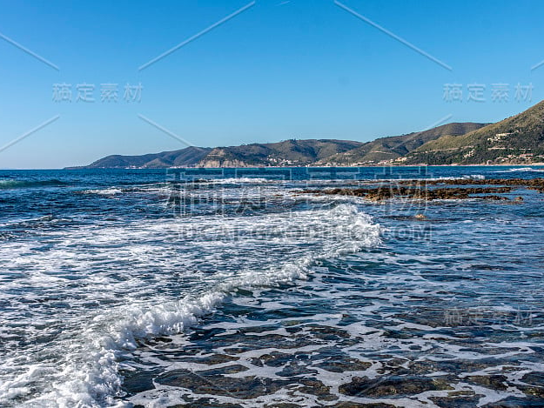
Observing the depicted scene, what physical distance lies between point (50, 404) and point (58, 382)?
44 centimetres

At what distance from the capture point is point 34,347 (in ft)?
18.5

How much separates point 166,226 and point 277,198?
56.1 feet

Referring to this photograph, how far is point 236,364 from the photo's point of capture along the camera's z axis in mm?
5063

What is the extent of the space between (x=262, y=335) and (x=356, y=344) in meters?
1.28

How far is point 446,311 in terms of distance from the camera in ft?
21.7

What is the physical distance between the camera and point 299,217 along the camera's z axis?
70.0 feet

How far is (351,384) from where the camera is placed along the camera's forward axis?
4459 millimetres

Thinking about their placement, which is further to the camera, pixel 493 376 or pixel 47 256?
pixel 47 256

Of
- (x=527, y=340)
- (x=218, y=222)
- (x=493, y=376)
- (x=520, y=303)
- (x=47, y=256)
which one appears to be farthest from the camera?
(x=218, y=222)

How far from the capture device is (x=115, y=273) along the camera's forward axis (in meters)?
9.87

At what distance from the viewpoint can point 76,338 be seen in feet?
19.3

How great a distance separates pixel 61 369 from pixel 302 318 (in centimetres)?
324

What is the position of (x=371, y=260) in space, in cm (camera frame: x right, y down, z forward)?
(249, 142, 1092)

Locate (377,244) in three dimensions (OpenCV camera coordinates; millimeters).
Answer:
(3176, 1234, 13116)

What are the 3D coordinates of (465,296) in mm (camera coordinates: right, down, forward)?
(3313, 1583, 7386)

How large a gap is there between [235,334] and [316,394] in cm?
198

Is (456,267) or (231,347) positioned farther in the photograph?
(456,267)

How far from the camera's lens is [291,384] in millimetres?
4574

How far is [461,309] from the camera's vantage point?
6709mm

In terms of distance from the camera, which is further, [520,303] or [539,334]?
[520,303]

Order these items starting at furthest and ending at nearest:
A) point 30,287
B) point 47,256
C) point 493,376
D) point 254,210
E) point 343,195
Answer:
point 343,195 > point 254,210 > point 47,256 > point 30,287 > point 493,376

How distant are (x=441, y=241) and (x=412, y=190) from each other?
2848cm
